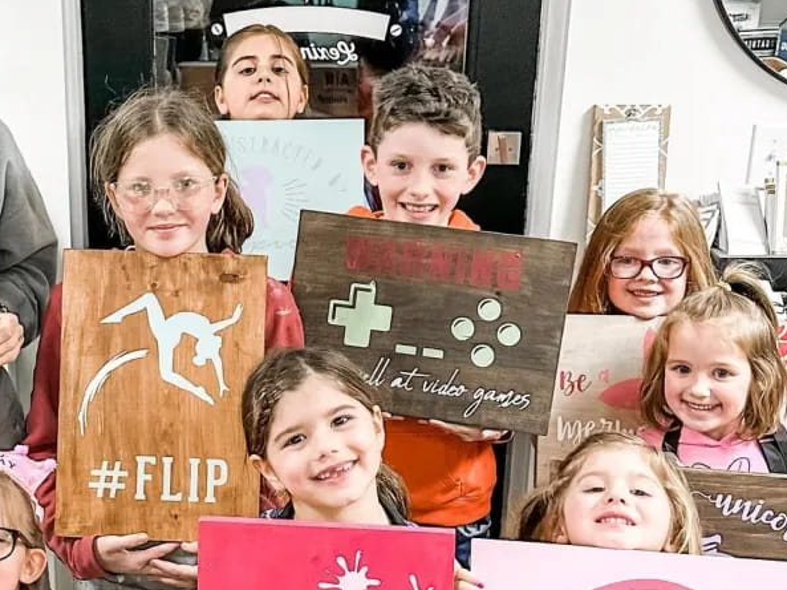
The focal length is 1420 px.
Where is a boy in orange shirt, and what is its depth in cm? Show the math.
Position in the image: (429, 194)
Edge pixels: (417, 63), (465, 565)
Size in the image = sqrt((465 - 417)^2 + (565 - 63)^2) = 504 px
Actual size ≈ 62.2 cm
Depth = focal length * actual size / size in the image = 1420 * 62.2 / 504 = 175.2 cm
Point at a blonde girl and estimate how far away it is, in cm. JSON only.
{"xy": [165, 223], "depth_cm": 158.6}
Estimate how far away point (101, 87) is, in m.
2.00
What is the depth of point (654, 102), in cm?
200.4
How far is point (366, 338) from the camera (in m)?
1.64
